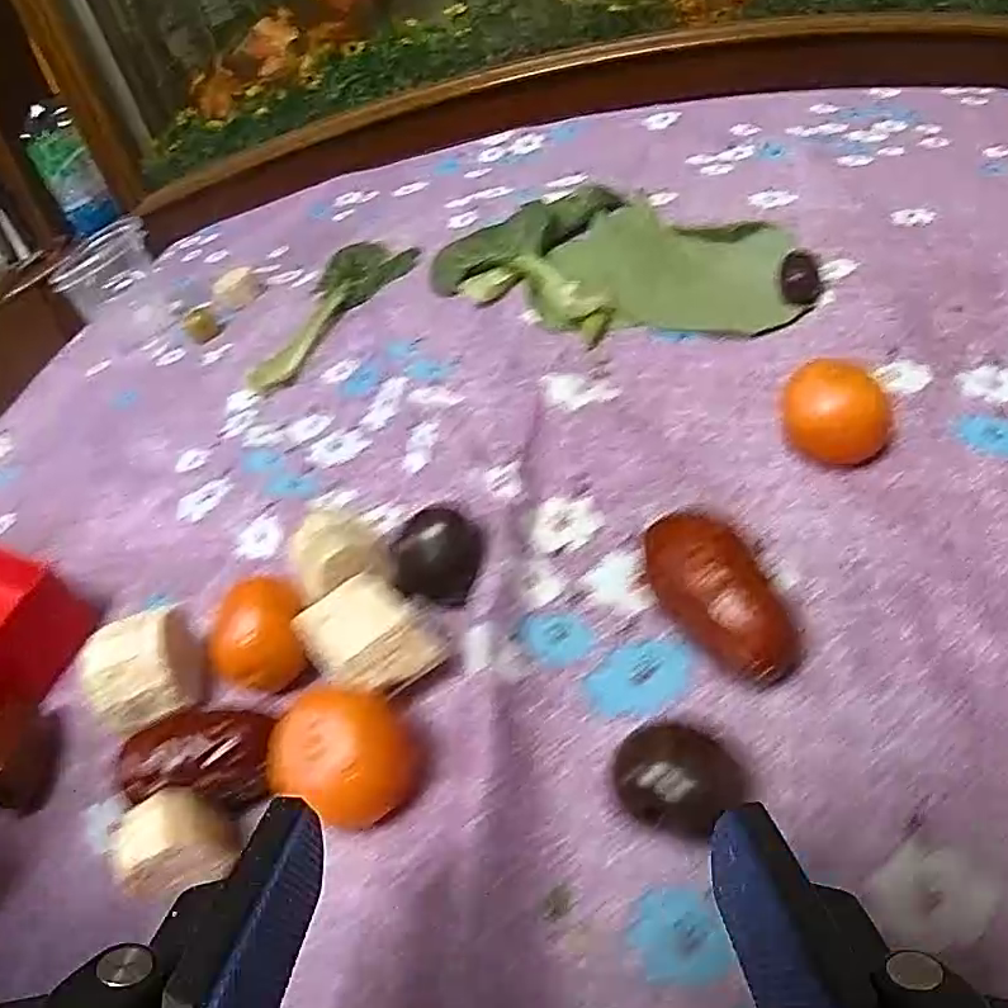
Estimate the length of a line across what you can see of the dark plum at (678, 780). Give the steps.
True size ≈ 2.2 cm
Opposite edges: (660, 830), (699, 728)
Size in pixels = √((699 - 660)² + (830 - 728)²) = 109 px
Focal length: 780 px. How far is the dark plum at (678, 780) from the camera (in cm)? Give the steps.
Depth = focal length · true size / size in pixels = 780 · 2.2 / 109 = 15.7 cm
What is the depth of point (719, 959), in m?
0.14
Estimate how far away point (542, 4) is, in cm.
100.4
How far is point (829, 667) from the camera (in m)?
0.17
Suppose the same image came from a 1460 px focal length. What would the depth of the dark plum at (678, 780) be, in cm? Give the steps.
Depth = focal length · true size / size in pixels = 1460 · 2.2 / 109 = 29.5 cm
